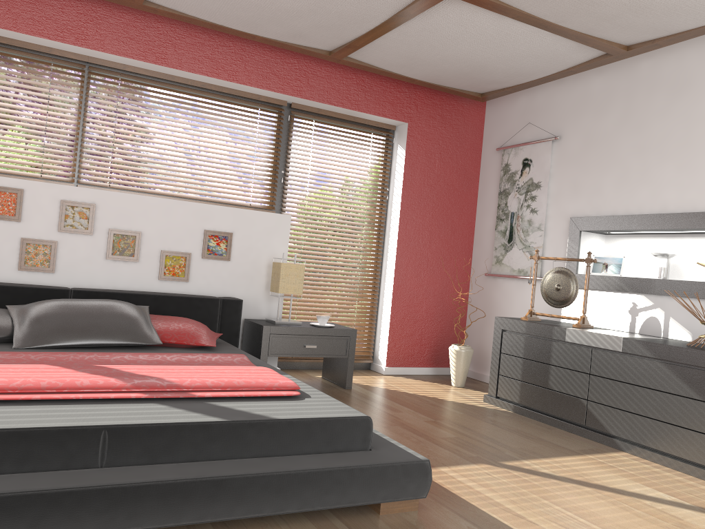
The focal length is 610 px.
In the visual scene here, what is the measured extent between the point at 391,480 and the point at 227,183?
301cm

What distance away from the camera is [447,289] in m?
5.34

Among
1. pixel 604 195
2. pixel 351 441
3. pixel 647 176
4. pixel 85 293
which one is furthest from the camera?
pixel 604 195

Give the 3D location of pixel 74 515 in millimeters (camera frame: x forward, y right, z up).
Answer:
(1634, -745, -671)

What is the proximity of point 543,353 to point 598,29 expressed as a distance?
77.4 inches

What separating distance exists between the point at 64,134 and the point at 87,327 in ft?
5.38

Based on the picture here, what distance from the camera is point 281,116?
4.79 m

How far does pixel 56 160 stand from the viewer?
13.3 ft

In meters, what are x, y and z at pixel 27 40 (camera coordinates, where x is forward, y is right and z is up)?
(3.88, -2.07, 1.42)

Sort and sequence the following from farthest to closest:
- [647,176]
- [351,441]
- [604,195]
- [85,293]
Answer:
[604,195] > [647,176] > [85,293] > [351,441]

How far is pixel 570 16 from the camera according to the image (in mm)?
3381

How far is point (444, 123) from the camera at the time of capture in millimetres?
5261

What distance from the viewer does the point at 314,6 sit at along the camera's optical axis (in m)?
3.51

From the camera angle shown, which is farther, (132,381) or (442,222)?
(442,222)

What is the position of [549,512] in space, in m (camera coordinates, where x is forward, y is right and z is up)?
(2.30, 0.74, -0.93)

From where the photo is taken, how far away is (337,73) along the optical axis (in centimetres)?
477

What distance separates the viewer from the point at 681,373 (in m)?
3.06

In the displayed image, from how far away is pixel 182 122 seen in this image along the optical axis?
441cm

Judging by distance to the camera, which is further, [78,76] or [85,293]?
[78,76]

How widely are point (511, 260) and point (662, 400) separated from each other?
2004 mm

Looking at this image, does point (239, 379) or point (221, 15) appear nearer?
point (239, 379)

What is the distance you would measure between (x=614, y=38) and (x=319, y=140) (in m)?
2.25

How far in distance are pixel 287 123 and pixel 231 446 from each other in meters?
3.30
